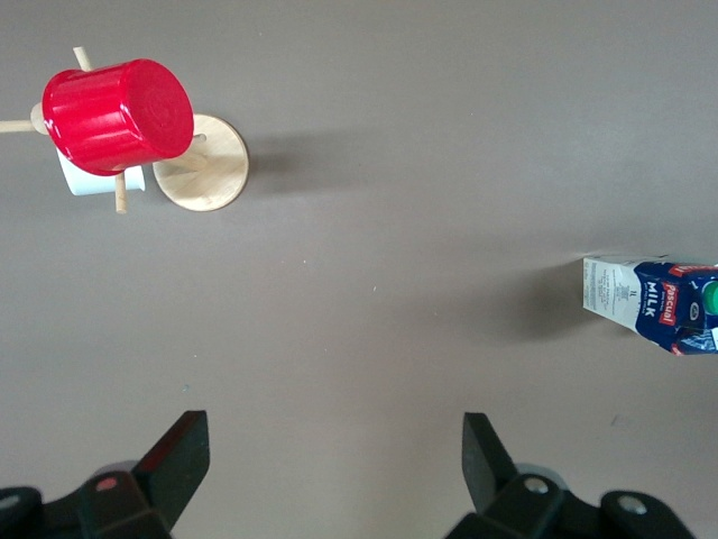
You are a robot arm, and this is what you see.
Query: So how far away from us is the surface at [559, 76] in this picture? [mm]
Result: roughly 560 millimetres
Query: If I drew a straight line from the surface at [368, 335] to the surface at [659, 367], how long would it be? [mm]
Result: roughly 420 millimetres
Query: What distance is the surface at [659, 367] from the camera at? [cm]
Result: roughly 61.9 centimetres
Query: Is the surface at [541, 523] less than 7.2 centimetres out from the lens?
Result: no
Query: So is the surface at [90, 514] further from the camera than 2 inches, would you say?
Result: yes
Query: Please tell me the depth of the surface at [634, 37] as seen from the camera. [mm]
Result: roughly 552 millimetres
